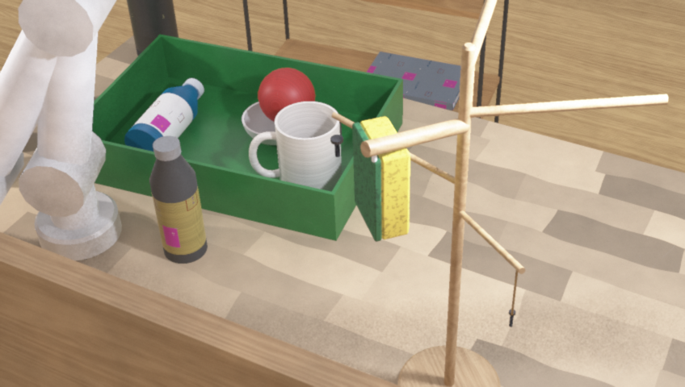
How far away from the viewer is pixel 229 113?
1.43 m

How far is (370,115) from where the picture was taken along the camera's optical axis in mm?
1412

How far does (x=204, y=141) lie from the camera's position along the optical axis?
138.2 centimetres

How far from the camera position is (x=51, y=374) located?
2.179ft

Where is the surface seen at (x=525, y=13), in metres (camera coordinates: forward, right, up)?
(3.393, 0.628, 0.620)

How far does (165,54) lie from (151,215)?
1.049 ft

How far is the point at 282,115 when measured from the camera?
125.2 centimetres

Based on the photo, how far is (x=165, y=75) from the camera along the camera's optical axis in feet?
4.92

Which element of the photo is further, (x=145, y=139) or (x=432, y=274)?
(x=145, y=139)

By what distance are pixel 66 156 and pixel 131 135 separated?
0.20m

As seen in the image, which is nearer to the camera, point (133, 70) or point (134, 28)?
point (133, 70)

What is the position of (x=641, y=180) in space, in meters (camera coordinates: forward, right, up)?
(1.292, 0.391, 0.017)

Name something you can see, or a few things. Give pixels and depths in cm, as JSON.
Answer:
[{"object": "bottle", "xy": [166, 115], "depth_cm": 134.3}]

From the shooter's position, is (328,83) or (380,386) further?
(328,83)

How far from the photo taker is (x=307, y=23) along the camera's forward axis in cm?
338.7

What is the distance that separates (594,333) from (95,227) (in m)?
0.60

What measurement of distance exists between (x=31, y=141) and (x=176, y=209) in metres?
0.37

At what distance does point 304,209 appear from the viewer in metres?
1.21
